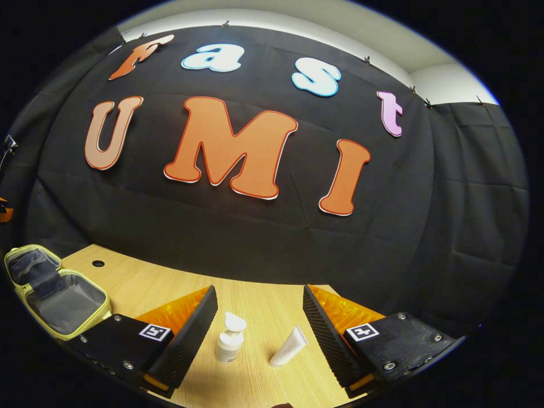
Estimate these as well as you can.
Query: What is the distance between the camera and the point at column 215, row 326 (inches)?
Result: 14.8 inches
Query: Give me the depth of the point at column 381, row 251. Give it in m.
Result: 0.767 metres
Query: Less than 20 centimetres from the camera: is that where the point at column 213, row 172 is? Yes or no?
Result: no
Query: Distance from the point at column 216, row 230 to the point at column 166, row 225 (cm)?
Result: 17.9 centimetres
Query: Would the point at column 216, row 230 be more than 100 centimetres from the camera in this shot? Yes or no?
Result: no
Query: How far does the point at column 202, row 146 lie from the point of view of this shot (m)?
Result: 0.505 metres
